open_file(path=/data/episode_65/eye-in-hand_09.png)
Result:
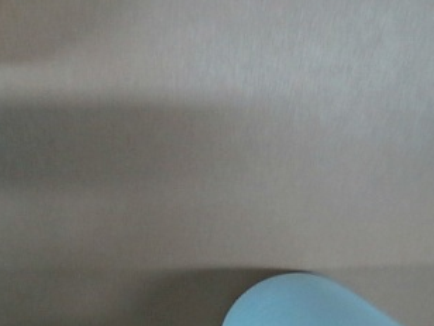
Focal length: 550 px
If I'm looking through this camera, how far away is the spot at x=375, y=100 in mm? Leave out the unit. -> 187
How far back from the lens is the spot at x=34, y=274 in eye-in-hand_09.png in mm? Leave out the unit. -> 193
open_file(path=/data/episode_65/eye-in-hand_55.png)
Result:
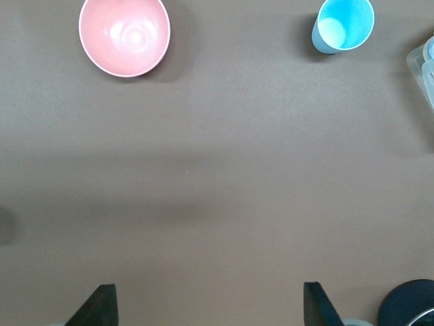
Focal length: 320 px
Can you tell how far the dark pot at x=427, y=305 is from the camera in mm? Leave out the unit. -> 483
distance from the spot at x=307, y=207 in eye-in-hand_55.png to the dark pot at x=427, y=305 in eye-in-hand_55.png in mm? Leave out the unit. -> 242
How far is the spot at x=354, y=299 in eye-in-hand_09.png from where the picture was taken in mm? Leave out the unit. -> 174
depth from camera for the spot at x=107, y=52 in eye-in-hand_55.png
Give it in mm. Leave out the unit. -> 505
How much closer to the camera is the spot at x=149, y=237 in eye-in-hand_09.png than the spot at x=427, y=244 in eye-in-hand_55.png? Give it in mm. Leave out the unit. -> 344
